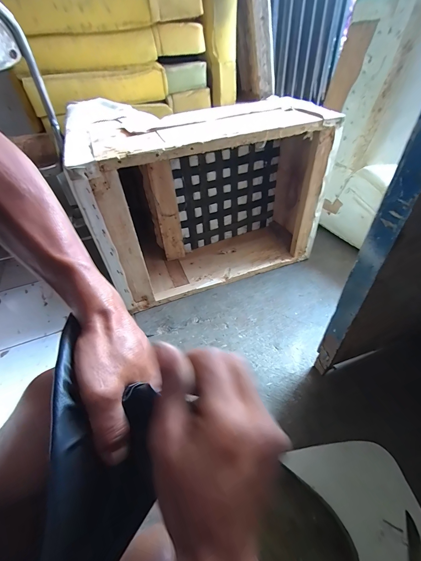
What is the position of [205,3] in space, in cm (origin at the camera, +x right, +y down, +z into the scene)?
(-1.9, -112.7, 106.8)

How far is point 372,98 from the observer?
90.5cm

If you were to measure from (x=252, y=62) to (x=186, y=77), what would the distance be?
34.7 centimetres

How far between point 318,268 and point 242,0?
1243mm

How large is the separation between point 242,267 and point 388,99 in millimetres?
738

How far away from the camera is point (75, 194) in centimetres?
58.5

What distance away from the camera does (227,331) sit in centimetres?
82.8

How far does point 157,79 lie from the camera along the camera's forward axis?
1.135m

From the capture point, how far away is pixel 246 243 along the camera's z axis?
3.583 feet

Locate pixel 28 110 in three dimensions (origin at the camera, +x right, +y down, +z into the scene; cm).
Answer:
(-70.9, -66.4, 102.6)

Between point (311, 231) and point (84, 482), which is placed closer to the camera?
point (84, 482)

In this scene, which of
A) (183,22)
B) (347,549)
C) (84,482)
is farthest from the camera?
(183,22)

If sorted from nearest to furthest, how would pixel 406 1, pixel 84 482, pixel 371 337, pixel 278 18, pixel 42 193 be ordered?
pixel 84 482, pixel 42 193, pixel 371 337, pixel 406 1, pixel 278 18

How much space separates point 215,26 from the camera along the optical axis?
109.2 cm

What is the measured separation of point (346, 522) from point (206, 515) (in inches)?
22.05

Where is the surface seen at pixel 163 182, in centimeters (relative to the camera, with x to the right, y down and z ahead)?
(-15.1, -31.4, 83.9)

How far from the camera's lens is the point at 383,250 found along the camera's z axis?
43.9 centimetres

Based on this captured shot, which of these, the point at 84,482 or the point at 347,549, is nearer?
the point at 84,482

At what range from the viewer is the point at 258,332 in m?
0.822

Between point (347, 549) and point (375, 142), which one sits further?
point (375, 142)

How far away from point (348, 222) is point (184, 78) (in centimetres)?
95.6

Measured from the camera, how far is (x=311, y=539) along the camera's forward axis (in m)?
0.475

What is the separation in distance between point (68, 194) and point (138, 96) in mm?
572
